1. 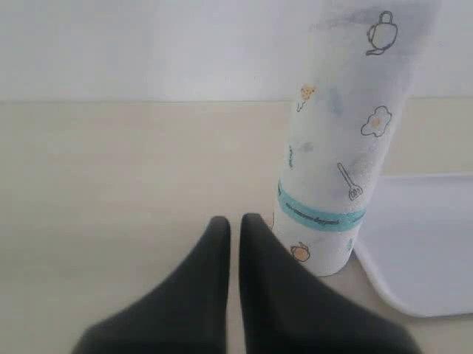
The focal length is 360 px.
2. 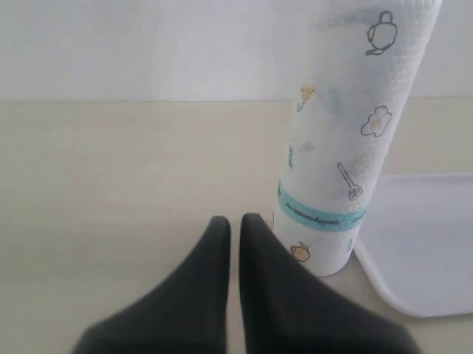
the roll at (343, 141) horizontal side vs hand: Right.
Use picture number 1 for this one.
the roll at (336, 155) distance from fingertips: 17.1 cm.
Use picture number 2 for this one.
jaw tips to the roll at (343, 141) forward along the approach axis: 15.0 cm.
